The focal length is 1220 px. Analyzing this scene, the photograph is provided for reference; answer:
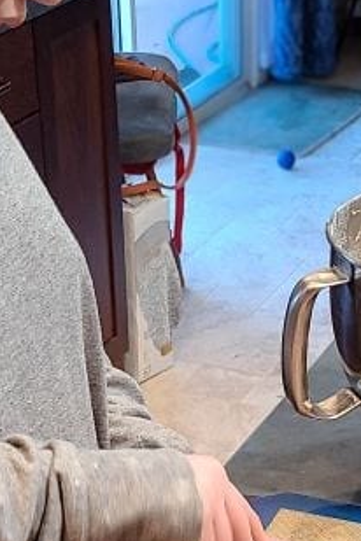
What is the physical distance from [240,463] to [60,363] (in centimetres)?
23

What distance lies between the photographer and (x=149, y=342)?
8.40 feet

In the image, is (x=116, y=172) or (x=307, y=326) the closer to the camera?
(x=307, y=326)

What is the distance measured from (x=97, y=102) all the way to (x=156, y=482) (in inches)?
68.2

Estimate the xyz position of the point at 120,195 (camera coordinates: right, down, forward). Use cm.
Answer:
(-12, -15, 240)

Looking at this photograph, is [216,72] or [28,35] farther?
[216,72]

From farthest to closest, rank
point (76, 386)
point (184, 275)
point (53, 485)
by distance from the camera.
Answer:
1. point (184, 275)
2. point (76, 386)
3. point (53, 485)

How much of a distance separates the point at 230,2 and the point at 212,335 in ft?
6.26

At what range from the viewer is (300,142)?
384 centimetres

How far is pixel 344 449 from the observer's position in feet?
3.18

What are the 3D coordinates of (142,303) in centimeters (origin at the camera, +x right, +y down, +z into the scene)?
(-8, 7, 253)

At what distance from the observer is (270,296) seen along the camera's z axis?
9.43ft

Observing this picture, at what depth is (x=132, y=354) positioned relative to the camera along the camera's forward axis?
252cm

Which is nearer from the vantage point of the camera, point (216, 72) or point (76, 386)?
point (76, 386)

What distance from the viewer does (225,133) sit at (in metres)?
3.98

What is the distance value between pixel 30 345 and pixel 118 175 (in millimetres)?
1640

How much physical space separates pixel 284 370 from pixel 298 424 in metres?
0.13

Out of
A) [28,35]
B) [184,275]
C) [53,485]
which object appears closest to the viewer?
[53,485]

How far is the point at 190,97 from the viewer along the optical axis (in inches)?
160

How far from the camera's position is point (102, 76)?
2.26 meters

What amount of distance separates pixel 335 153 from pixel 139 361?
145 cm

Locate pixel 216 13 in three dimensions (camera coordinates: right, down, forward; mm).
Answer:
(126, -905, 4288)

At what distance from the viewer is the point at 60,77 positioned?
2.14 m
